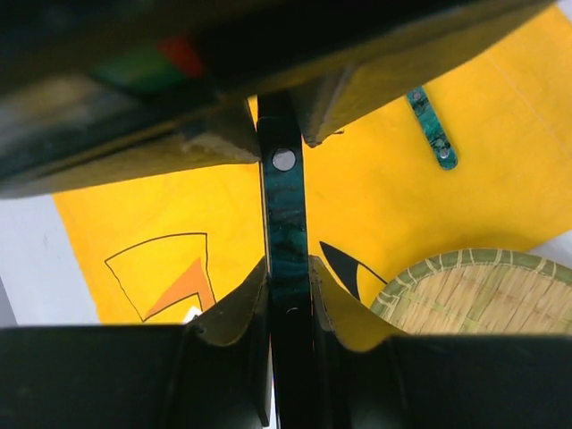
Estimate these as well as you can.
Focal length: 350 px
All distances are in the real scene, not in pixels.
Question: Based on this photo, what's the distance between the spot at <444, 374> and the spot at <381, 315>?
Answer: around 24.3 cm

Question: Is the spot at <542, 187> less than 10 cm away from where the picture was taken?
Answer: no

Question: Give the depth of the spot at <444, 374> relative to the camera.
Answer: around 3.1 cm

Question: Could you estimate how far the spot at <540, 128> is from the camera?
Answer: around 21.9 cm

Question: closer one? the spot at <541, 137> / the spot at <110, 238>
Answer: the spot at <541, 137>

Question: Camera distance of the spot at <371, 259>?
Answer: around 27.8 cm

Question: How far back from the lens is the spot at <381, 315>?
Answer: around 26.0 cm

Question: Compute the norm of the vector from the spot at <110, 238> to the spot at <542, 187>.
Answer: around 44.4 cm

